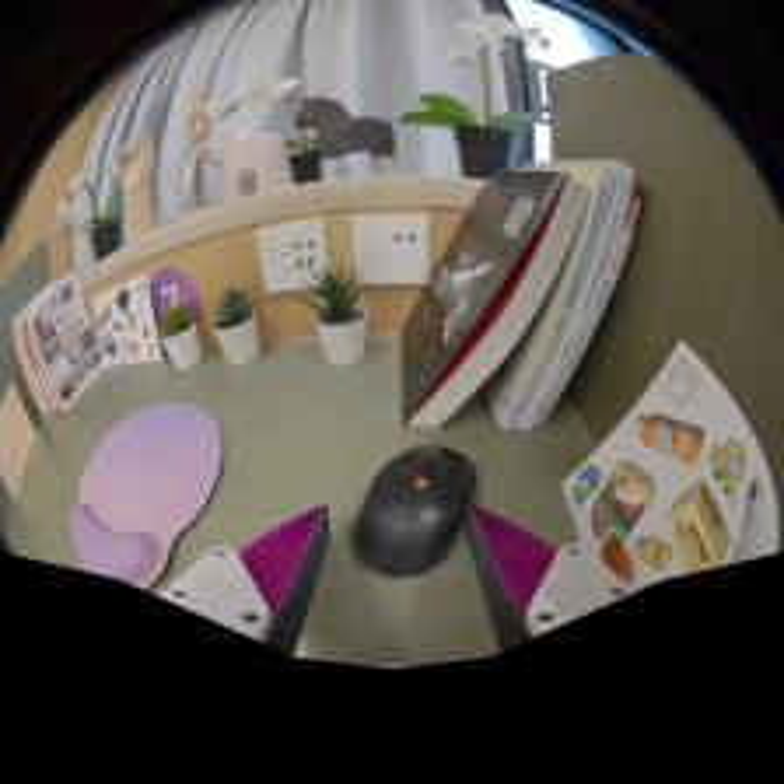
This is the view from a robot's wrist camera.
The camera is 0.201 m above the work surface.
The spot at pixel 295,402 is 0.000 m above the work surface.
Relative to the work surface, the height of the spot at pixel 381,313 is 0.034 m.
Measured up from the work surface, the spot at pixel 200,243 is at 0.166 m.
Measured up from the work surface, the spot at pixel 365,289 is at 0.069 m.
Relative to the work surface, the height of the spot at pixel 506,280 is 0.140 m.
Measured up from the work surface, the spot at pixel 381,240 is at 0.133 m.
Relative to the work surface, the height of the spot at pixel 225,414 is 0.000 m.
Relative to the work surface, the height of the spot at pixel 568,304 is 0.126 m.
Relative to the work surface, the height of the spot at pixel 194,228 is 0.192 m.
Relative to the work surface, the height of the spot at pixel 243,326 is 0.054 m.
